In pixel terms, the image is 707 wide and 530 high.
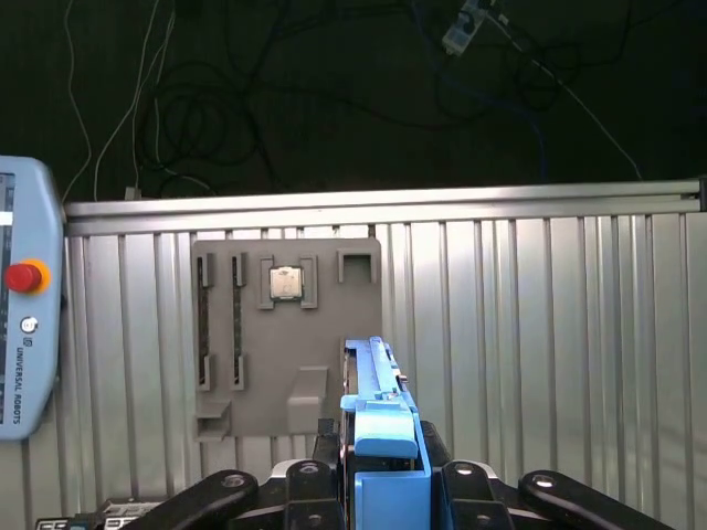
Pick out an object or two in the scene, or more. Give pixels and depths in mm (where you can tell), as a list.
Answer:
- teach pendant (28,331): 449 mm
- chip (286,284): 470 mm
- grey fixture plate (288,375)

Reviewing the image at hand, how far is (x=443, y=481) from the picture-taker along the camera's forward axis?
0.112 metres

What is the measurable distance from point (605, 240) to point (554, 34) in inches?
44.21

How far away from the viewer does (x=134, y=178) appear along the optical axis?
4.307 ft

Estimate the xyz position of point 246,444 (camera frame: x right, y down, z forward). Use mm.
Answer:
(-121, 197, 492)

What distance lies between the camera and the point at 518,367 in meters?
0.499

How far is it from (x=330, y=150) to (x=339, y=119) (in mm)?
97

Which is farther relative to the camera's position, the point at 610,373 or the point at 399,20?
the point at 399,20

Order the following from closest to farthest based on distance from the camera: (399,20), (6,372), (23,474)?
(6,372) → (23,474) → (399,20)

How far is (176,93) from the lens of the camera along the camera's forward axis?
1.310 m

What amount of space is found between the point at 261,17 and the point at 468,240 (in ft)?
3.817

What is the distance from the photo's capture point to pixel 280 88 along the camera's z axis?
4.298ft

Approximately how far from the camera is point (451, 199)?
19.40 inches

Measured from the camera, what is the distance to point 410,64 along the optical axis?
4.314 feet

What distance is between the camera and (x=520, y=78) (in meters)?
1.327

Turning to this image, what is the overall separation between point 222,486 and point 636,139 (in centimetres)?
161.0

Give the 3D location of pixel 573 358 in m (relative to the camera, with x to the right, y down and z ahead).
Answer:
(0.254, 0.101, 0.500)
